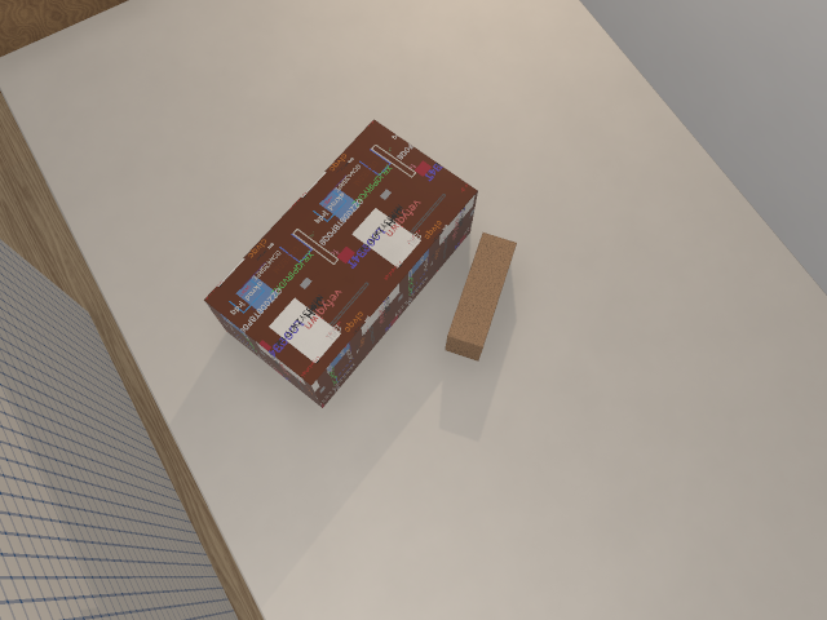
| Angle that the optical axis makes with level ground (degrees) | 70 |
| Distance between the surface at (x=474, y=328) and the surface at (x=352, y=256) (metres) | 0.142 |
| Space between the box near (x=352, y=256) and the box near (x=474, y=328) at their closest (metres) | 0.021 |
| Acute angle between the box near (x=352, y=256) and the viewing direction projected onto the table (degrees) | 37 |
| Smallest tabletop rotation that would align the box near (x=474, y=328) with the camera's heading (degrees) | 17 |
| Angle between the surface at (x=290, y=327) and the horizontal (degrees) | 0 |
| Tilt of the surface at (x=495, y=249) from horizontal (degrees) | 0 |
